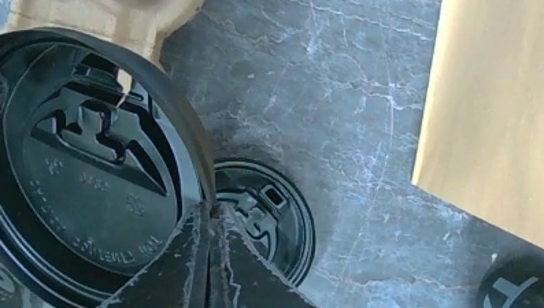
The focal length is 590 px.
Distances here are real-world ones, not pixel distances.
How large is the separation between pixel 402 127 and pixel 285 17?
98 millimetres

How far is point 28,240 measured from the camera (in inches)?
7.19

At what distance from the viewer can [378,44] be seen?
36.4 cm

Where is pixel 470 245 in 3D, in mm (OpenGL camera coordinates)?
(123, -57, -382)

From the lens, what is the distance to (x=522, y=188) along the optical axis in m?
0.236

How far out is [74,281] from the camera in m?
0.183

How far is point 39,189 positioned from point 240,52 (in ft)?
0.646

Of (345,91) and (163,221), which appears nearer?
(163,221)

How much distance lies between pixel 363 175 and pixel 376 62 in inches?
2.74

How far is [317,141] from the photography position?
367mm

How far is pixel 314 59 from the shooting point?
14.25 inches

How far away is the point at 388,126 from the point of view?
14.56 inches

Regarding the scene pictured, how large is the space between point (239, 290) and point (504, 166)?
191 millimetres

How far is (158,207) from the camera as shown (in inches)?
6.80

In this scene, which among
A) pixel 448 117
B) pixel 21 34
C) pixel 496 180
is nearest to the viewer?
pixel 21 34

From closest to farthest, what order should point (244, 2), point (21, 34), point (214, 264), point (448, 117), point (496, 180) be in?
point (214, 264)
point (21, 34)
point (496, 180)
point (448, 117)
point (244, 2)

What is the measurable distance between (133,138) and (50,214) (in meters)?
0.044

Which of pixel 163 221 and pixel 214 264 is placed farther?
pixel 163 221

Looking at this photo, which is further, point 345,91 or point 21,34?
point 345,91

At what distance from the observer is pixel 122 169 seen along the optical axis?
0.172m

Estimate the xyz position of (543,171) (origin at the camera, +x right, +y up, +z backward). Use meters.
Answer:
(0.097, -0.006, -0.222)

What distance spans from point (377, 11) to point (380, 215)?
0.125 m

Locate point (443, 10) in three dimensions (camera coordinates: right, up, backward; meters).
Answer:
(0.100, 0.086, -0.361)
